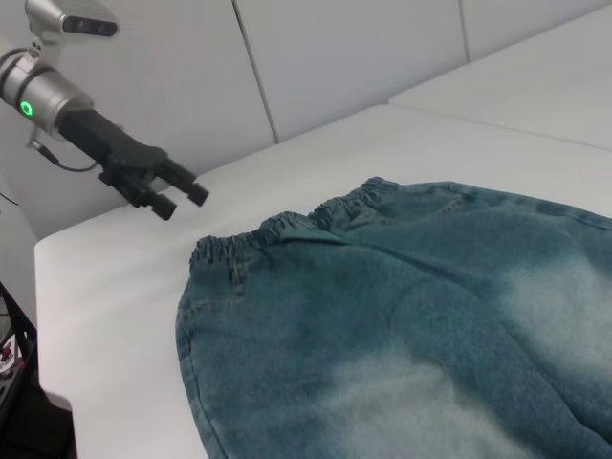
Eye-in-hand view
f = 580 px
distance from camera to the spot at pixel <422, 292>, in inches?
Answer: 16.3
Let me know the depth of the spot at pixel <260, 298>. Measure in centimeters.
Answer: 51.1
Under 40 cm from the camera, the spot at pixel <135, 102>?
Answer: No
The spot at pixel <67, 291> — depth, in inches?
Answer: 25.8
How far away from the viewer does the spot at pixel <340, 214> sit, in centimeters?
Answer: 59.8
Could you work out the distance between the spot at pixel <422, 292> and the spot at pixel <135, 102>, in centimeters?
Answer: 58.8
